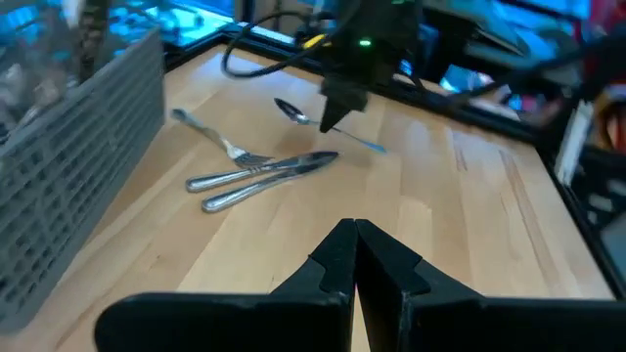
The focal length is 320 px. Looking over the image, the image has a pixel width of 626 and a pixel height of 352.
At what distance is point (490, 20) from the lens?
3.048 feet

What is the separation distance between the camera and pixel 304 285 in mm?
62

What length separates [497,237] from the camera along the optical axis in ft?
1.37

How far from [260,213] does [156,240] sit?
108 millimetres

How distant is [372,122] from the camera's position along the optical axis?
1.890ft

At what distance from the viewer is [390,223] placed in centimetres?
39.4

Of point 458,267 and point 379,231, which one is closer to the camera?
point 379,231

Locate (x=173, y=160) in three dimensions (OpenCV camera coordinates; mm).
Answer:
(-177, -23, 392)

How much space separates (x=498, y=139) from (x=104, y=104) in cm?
67.0

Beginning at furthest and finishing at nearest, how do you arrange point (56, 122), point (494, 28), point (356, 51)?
point (494, 28) → point (356, 51) → point (56, 122)

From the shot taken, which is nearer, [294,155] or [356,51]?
[356,51]

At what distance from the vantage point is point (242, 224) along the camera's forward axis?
34.3 centimetres

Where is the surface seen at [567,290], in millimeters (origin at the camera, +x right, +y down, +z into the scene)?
(300, 133, 373)

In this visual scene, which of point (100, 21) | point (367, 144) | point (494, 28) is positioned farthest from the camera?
point (494, 28)

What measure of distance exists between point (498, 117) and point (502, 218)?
32.4 centimetres

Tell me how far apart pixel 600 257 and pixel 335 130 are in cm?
41.3

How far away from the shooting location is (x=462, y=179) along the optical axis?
503mm

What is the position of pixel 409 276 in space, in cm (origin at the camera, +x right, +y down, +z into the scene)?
(1.9, 2.0, 6.5)

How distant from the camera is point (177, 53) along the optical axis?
1.916ft

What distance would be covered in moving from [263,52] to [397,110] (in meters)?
0.32

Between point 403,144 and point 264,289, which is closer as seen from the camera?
point 264,289

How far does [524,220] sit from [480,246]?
11.8 cm

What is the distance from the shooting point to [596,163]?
637mm
